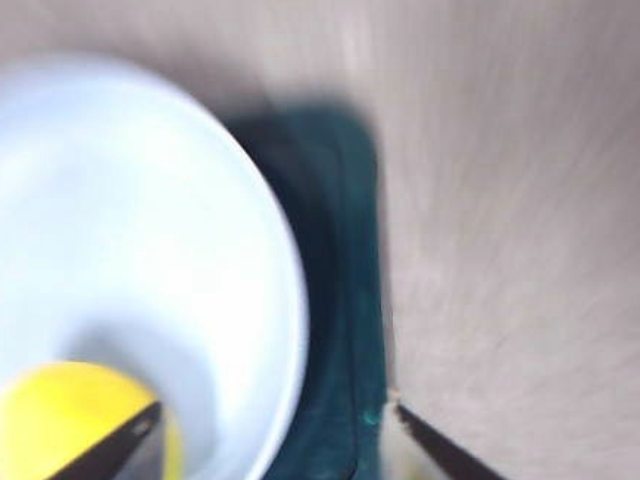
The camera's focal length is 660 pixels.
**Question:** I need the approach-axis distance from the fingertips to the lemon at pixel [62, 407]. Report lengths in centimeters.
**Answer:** About 9.2 centimeters.

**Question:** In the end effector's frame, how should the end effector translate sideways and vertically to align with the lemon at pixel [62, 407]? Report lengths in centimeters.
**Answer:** Left: 7.3 centimeters and down: 4.6 centimeters.

